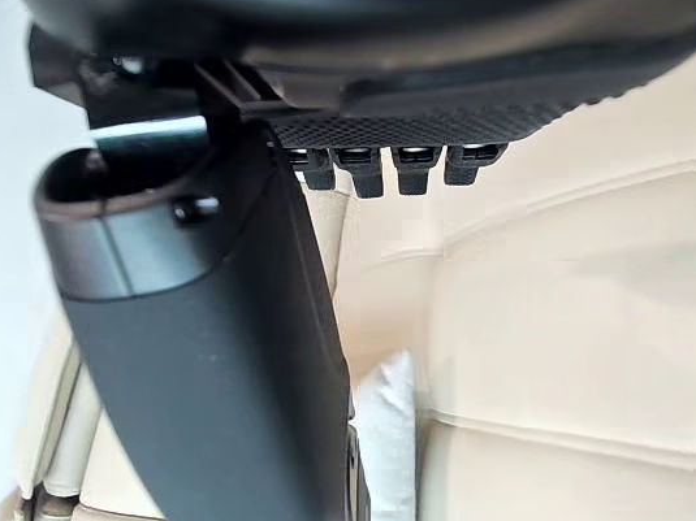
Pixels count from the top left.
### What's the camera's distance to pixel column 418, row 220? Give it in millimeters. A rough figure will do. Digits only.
702

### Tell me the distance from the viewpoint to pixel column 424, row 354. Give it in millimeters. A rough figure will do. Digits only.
533

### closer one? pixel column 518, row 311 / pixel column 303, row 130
pixel column 303, row 130

